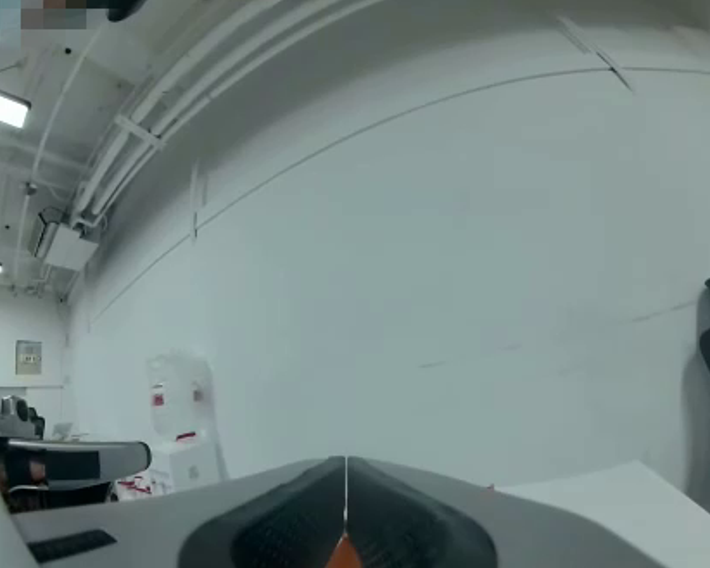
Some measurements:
Question: is pixel <230, 176> closer than 3000 millimeters to the camera
Answer: Yes.

Question: Kindly provide the distance between pixel <493, 280> and pixel <517, 434>. Report lengths in mm. Just the number.
Answer: 486

Question: please estimate depth for pixel <553, 494>
Report lengths in mm. Just the number.
Answer: 341

Question: What's the as-the-crow-flies distance from pixel <230, 176> to pixel <553, 494> (mm)? Just the number.
Answer: 1963

Question: Compute the depth of pixel <517, 434> in camera coordinates. Report lengths in mm. Just the number.
Answer: 627

Question: If I'm looking through this camera, how far away is pixel <503, 206> (mm)? Just the number.
Answer: 832

